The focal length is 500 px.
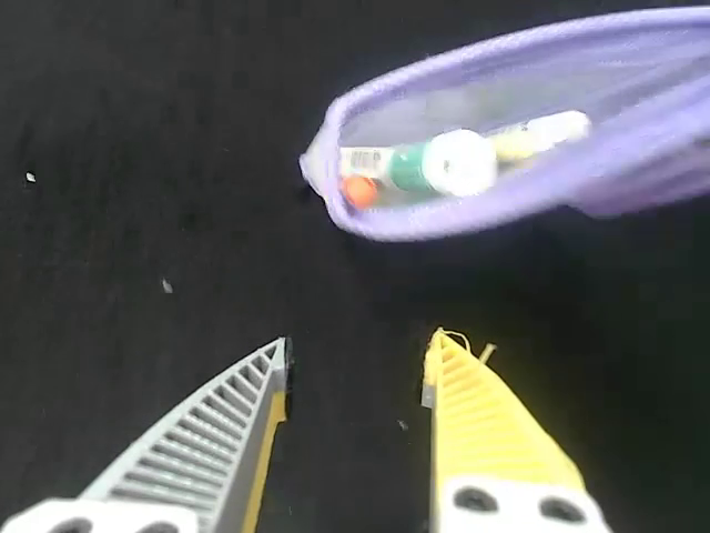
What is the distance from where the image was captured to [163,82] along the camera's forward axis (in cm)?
32.9

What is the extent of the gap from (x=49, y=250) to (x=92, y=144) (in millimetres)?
71

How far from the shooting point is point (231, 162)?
0.32 m

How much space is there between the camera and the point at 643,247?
32.1 cm

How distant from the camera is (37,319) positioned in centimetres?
29.4

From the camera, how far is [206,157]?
32.0 cm

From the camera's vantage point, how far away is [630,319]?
1.032 feet

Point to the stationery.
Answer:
(443, 163)

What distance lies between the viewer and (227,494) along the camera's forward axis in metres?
0.08

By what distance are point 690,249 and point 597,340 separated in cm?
8.6

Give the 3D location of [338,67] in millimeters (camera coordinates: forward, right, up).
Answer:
(336, -2, 128)

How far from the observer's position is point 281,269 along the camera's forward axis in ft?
1.01

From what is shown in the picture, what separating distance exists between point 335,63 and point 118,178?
15.9 centimetres

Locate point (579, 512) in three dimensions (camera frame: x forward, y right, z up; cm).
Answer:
(7.5, 3.5, -3.8)

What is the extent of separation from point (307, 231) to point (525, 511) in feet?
0.82
